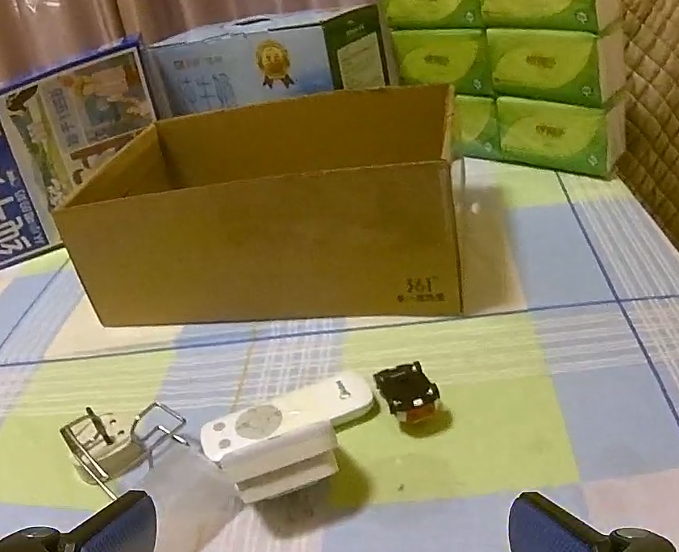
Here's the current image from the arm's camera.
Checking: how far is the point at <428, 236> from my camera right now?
about 424 mm
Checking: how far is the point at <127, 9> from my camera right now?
about 1416 mm
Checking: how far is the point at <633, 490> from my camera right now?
about 290 mm
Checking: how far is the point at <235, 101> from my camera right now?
about 693 mm
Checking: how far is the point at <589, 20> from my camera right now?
about 525 mm
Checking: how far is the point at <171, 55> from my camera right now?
about 700 mm
